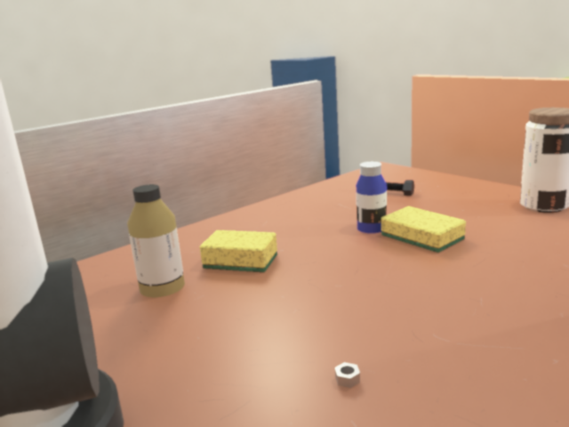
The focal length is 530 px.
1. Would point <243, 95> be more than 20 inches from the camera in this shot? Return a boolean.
true
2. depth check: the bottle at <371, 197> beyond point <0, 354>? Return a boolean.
true
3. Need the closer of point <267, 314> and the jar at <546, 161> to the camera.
point <267, 314>
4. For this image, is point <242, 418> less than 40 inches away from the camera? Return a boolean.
true
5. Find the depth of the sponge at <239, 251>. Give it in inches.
26.3 inches
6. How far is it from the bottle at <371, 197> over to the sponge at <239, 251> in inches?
8.1 inches
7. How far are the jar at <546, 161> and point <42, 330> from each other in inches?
27.3 inches
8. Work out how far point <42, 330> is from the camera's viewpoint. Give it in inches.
13.3 inches
